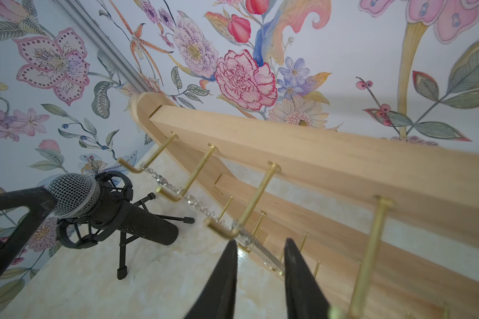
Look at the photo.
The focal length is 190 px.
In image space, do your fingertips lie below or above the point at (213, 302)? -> above
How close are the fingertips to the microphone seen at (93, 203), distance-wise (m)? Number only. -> 0.252
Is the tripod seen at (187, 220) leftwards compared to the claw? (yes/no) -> yes
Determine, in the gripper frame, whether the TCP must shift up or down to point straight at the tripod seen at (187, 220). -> down
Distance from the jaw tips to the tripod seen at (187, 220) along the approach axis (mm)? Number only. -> 220
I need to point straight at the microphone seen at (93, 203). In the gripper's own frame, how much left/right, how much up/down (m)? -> left by 0.211 / down by 0.076
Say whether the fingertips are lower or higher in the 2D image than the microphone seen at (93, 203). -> lower
